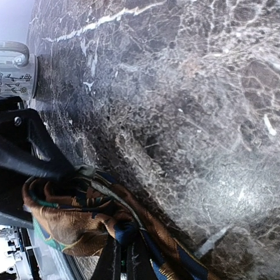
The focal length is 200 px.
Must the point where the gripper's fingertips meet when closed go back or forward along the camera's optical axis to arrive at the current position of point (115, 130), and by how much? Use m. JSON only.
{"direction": "forward", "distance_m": 0.020}

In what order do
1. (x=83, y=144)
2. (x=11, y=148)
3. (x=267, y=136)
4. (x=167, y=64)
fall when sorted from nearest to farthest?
(x=267, y=136), (x=167, y=64), (x=11, y=148), (x=83, y=144)

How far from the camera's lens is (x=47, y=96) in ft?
0.780

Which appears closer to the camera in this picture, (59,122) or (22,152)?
(22,152)

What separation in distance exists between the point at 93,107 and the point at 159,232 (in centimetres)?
9.1

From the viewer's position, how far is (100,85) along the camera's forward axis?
0.125 meters

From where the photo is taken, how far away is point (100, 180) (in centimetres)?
10.8

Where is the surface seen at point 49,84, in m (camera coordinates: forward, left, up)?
(0.226, 0.112, 0.070)

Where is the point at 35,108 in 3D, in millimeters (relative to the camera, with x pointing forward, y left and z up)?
(303, 175, 54)

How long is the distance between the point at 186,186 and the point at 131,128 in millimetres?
42

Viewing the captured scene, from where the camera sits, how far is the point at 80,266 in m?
0.184

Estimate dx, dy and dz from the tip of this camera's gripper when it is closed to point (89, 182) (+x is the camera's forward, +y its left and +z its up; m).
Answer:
(0.011, 0.019, 0.029)

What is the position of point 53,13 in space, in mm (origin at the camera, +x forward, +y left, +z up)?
(222, 116, 178)

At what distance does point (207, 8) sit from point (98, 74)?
0.277 ft

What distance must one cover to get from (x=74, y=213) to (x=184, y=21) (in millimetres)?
96

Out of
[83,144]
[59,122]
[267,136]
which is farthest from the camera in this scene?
[59,122]

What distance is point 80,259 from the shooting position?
0.180m

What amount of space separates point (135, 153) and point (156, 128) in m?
0.020

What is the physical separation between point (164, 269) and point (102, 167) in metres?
0.074

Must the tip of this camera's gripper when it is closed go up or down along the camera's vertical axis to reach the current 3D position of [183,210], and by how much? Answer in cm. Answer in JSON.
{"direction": "up", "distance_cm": 2.3}

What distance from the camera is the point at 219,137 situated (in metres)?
0.064

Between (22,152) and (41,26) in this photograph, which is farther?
(41,26)

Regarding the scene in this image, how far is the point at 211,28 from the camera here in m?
0.062

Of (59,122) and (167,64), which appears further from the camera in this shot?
(59,122)

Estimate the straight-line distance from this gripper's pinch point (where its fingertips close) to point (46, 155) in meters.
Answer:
0.068

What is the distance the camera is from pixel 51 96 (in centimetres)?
22.0

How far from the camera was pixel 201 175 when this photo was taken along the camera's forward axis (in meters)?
0.071
